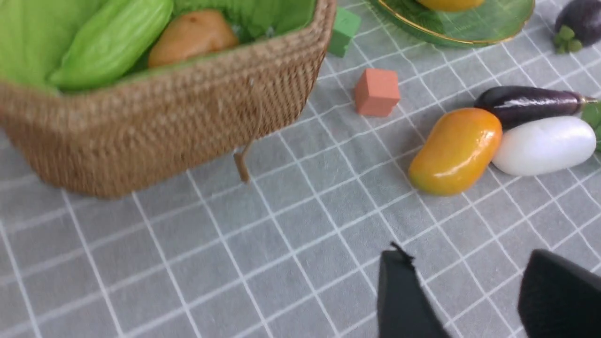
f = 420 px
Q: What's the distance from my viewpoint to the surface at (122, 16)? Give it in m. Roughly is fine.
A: I'd estimate 0.35 meters.
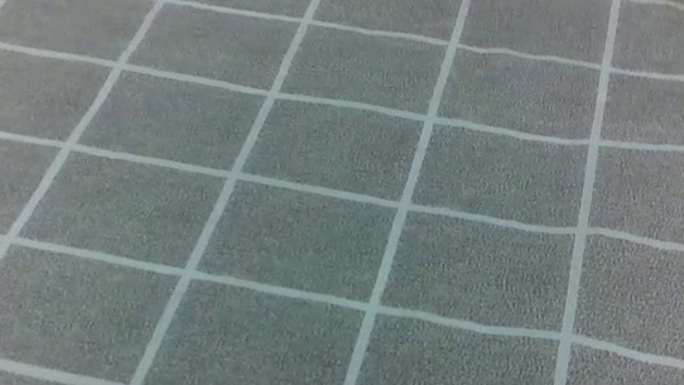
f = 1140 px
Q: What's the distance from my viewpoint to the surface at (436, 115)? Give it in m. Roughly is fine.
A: I'd estimate 0.34 meters.
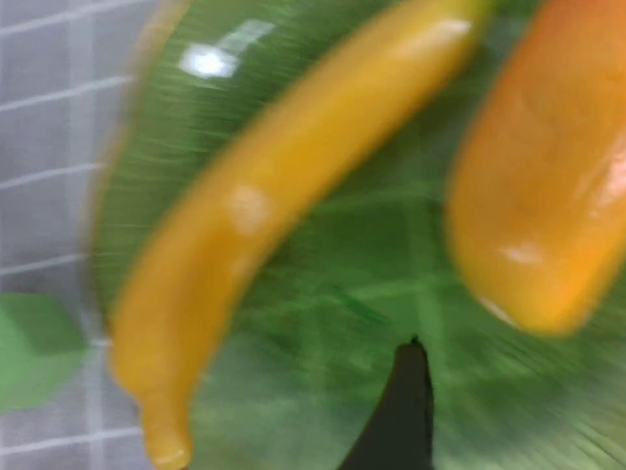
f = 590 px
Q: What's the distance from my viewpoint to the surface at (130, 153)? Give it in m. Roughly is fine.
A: I'd estimate 0.25 meters.
